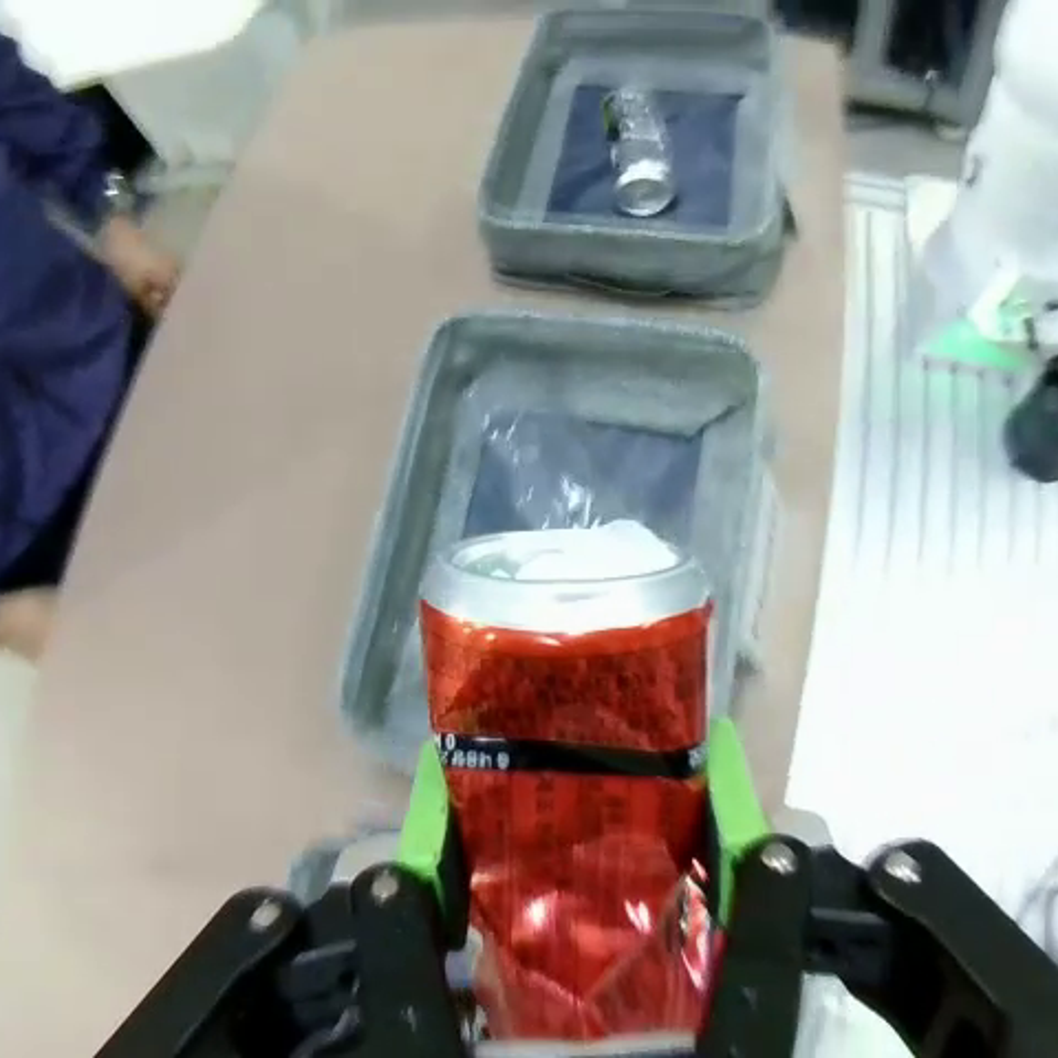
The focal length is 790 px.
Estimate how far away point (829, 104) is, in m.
0.620
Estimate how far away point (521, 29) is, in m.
0.735
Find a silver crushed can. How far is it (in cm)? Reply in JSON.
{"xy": [642, 155], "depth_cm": 59.9}
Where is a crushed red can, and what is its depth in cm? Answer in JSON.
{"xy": [567, 682], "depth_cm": 12.0}
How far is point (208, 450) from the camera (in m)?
0.638
